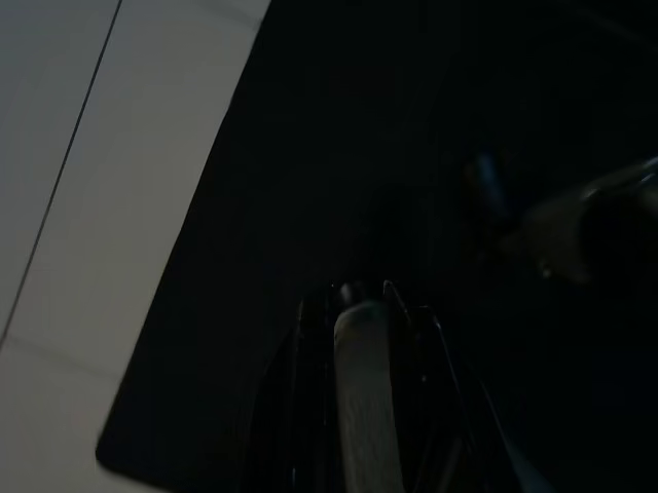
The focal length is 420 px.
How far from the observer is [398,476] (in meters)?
0.086

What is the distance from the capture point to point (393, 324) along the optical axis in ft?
0.292

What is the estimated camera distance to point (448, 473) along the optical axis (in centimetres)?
6.3

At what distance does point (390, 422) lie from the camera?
94 mm

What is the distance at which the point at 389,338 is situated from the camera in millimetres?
90

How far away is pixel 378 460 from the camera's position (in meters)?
0.090

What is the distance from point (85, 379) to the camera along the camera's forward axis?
11.85 inches

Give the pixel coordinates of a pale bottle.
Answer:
(365, 401)

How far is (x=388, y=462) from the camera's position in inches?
3.49
